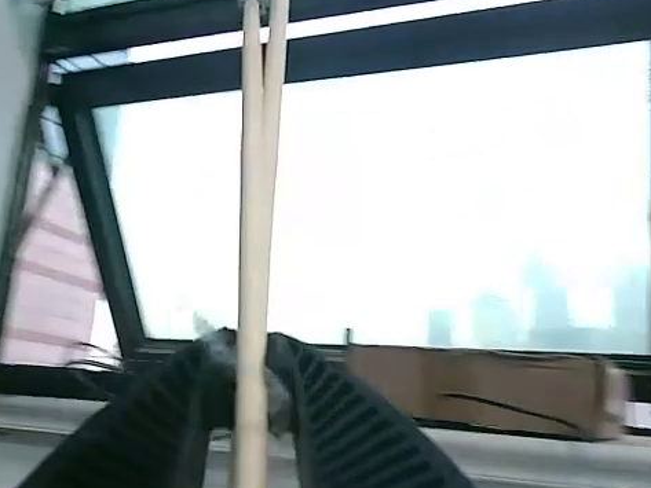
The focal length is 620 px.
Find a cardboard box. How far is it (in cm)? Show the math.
Location: (486, 388)
Edge pixels: (483, 428), (487, 351)
Apparent span = √((487 - 483)² + (428 - 351)²) = 77 px
Physical span ≈ 5.4 cm
Distance = focal length · physical span / apparent span = 620 · 5.4 / 77 = 43.5 cm
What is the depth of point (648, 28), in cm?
67.1
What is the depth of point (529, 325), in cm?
70.1
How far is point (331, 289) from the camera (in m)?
0.799
